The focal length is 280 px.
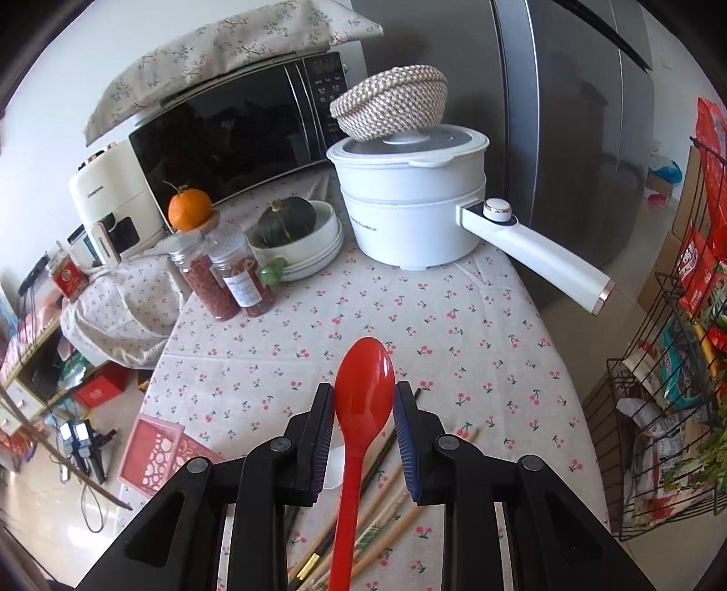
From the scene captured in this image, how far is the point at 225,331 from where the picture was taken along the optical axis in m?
0.401

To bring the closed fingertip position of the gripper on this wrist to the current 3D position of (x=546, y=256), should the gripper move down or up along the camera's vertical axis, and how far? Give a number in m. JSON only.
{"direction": "up", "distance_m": 0.103}

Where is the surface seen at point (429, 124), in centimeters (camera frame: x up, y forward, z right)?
(26.0, 30.1, 8.5)

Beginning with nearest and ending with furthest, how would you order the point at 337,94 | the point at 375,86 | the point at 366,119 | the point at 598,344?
the point at 375,86, the point at 366,119, the point at 337,94, the point at 598,344

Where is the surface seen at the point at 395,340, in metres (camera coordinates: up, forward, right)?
(-0.025, 0.338, 0.036)

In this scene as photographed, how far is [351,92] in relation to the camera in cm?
27.1

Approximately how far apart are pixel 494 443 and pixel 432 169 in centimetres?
29.6

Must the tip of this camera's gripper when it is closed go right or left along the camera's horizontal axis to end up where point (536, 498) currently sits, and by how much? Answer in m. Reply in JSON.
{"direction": "right", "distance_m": 0.040}

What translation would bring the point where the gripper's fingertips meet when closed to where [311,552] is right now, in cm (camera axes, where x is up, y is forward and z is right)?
(-17.2, 5.4, -4.9)

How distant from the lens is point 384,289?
0.399 meters

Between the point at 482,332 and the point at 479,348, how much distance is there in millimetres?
25

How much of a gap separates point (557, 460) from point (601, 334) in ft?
2.050

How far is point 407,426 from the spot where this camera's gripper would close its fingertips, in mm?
45

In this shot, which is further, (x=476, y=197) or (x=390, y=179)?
(x=476, y=197)

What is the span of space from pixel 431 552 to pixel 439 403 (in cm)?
15.1

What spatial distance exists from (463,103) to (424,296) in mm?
400

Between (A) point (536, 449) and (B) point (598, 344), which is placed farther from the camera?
(B) point (598, 344)

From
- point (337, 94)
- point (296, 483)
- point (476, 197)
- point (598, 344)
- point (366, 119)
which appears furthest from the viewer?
point (598, 344)

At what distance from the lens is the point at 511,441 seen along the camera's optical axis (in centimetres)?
22.6

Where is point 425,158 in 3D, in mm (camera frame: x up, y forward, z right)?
(178, 267, 66)

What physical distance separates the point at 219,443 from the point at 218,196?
1.535ft

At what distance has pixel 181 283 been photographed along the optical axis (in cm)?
54.7

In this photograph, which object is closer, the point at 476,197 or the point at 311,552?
the point at 311,552

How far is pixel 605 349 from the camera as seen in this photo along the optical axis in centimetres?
55.1

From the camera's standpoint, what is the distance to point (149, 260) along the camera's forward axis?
49.6 centimetres

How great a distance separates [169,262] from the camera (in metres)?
0.511

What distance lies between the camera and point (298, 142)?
1.557 feet
